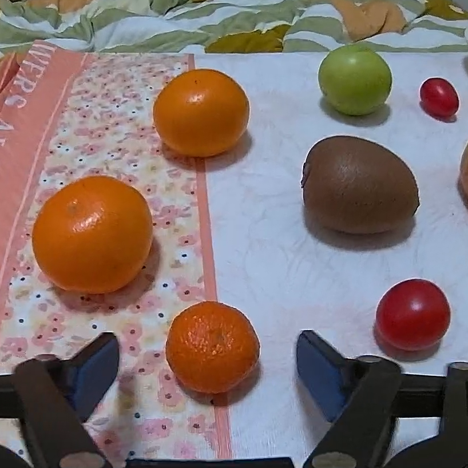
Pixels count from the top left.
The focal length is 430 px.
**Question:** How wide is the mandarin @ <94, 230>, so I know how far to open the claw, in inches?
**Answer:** 2.2 inches

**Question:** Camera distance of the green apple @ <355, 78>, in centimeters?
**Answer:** 26.0 centimeters

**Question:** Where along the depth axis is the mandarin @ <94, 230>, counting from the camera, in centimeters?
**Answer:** 18.1 centimeters

